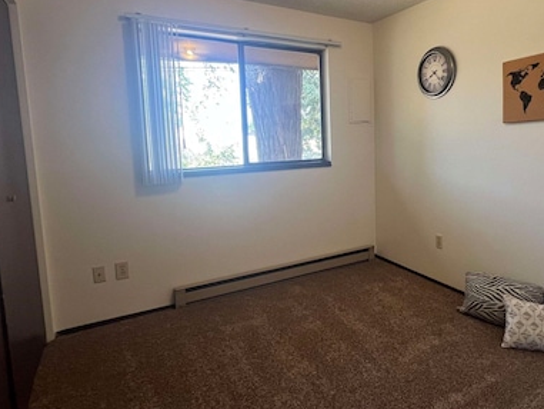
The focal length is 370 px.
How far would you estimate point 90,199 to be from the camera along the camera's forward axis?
2814 mm

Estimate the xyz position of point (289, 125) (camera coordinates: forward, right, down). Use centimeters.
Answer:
(335, 18, -72)

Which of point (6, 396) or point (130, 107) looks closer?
point (6, 396)

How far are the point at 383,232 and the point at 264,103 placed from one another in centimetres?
169

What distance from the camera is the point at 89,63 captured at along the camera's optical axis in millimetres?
2677

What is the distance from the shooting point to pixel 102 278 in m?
2.90

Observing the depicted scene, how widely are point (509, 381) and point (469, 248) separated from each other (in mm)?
1102

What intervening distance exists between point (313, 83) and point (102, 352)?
256 centimetres

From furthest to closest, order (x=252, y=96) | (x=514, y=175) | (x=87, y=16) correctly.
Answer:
(x=252, y=96), (x=87, y=16), (x=514, y=175)

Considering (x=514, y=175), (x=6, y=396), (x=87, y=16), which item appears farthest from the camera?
(x=87, y=16)

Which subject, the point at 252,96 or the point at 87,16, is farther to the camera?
the point at 252,96

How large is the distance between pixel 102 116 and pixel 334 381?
2.23 metres

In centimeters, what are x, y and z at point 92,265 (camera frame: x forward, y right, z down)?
(287, -117, 39)

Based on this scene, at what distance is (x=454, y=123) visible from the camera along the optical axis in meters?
2.65

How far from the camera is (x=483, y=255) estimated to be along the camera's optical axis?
8.37ft

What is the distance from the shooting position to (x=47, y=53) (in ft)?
8.51

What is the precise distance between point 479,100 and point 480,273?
125 centimetres

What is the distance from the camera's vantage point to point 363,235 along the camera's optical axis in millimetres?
3716

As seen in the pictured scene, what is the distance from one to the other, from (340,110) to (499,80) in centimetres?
146

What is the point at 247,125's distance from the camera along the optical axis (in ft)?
10.5

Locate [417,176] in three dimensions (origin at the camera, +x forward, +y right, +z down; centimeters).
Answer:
(309, 129, -25)

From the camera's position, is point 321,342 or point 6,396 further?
point 321,342

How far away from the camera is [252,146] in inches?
128
